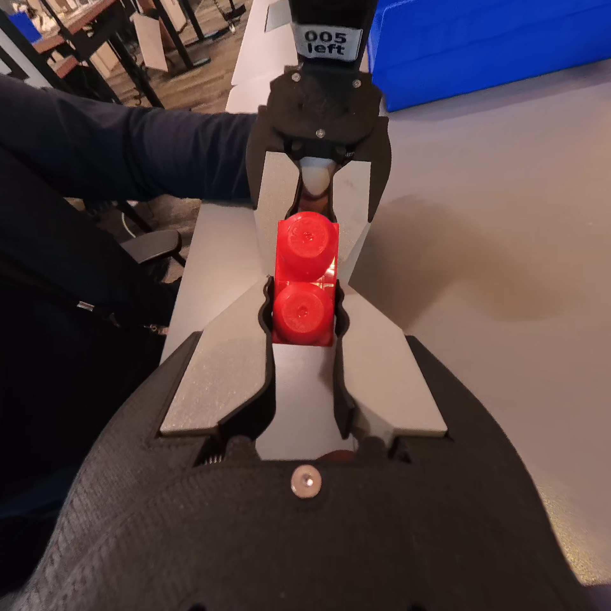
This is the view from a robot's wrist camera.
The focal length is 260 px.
The range from the camera to the red block seen at (304,281) is 120 millimeters.
The range from the camera to the surface at (448,256) is 222 millimeters.
The range from the camera to the surface at (142,211) is 1870 millimeters.
The range from the camera to the surface at (493,349) is 178 millimeters.
The range from the camera to the surface at (7,86) is 277 millimeters.
